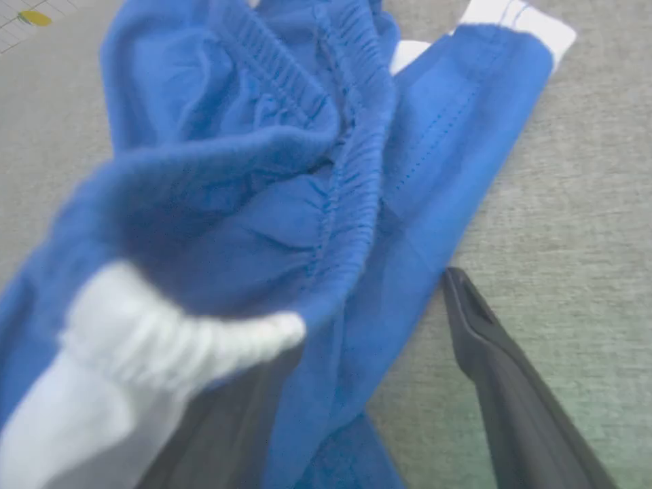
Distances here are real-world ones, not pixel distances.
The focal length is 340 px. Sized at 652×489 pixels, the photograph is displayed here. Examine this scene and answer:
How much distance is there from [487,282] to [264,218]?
77 mm

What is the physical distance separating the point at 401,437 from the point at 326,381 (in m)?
0.029

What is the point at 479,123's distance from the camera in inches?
4.18

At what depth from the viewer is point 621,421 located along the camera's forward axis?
0.077m

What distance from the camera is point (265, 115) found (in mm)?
130

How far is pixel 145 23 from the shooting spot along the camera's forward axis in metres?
0.145

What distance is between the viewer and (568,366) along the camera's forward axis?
8.5 centimetres

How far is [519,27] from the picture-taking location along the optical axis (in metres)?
0.105

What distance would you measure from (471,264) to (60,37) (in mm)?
347

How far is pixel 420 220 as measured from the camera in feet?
0.340

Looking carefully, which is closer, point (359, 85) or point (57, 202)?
point (359, 85)

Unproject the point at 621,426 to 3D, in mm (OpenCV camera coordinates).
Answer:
(77, 48, 77)

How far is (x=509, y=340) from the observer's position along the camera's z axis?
0.072 m

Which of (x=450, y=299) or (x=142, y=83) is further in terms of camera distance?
(x=142, y=83)

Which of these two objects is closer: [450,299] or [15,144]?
[450,299]

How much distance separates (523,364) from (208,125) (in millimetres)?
137

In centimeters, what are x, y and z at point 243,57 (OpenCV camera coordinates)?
(-3.2, -7.3, 13.5)

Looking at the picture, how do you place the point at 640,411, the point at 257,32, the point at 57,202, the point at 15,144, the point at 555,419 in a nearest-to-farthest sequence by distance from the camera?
the point at 555,419 < the point at 640,411 < the point at 257,32 < the point at 57,202 < the point at 15,144

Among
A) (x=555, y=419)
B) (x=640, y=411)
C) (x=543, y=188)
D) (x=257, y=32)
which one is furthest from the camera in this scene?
(x=257, y=32)

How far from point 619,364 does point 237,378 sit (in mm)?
97

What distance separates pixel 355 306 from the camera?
106 millimetres

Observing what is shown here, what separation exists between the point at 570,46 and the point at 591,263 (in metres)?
0.076

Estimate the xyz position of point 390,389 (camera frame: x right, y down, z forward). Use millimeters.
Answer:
(21, 46, 104)
